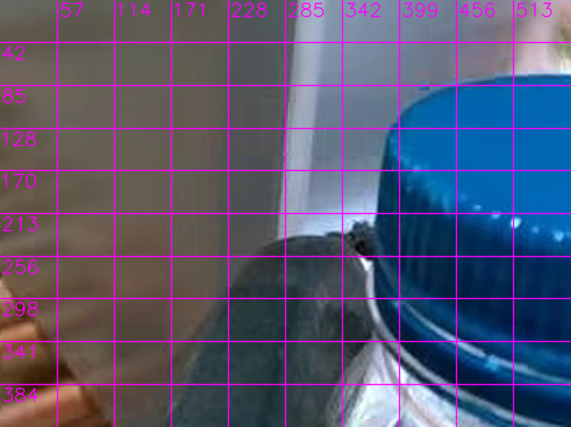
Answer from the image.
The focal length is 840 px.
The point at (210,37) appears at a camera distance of 232 millimeters.
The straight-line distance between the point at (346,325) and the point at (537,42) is 455 millimeters.
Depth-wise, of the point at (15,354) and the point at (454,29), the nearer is the point at (15,354).
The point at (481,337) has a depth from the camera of 59 millimeters.
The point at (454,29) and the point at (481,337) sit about 517 millimeters from each other.
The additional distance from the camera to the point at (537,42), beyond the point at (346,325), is 415 millimeters.
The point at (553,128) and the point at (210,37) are 174 millimeters apart.
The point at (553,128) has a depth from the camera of 68 millimeters.
